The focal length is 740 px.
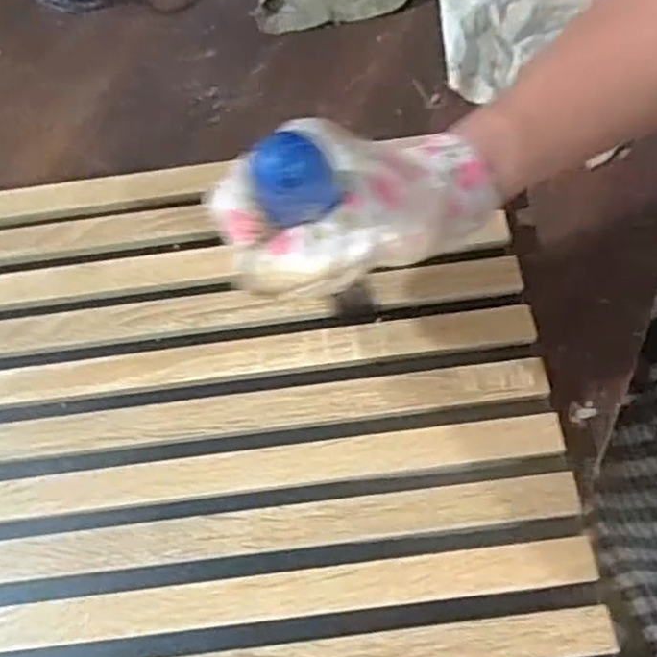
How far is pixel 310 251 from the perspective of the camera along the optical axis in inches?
10.95

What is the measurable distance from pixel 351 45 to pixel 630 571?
52.7 centimetres

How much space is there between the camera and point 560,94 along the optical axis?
326mm

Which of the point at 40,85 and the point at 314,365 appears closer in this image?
the point at 314,365

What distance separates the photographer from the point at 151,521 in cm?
37.9

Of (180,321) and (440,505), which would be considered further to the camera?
(180,321)

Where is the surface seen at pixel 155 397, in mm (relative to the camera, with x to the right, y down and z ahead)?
(-95, 37, 406)

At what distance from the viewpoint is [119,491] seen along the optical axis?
38.1cm

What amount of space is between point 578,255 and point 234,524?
252 millimetres

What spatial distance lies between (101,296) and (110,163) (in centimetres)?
11.2

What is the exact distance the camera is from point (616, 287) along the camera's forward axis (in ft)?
1.435

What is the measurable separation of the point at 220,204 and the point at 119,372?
16.4 cm

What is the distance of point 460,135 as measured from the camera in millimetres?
326

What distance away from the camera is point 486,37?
0.503 m

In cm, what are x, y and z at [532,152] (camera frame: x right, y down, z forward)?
(9.1, -7.9, 33.2)

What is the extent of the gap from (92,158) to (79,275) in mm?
101

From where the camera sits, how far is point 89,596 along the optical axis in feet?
1.183

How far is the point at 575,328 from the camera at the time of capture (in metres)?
0.426

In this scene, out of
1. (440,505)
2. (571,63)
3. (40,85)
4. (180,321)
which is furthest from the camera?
(40,85)

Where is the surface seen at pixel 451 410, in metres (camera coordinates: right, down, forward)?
(0.065, 0.043, 0.396)

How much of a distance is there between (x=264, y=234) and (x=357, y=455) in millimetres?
146

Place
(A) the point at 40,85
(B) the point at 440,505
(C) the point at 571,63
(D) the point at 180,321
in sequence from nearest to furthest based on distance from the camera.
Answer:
(C) the point at 571,63 → (B) the point at 440,505 → (D) the point at 180,321 → (A) the point at 40,85

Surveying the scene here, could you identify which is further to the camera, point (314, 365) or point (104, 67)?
point (104, 67)
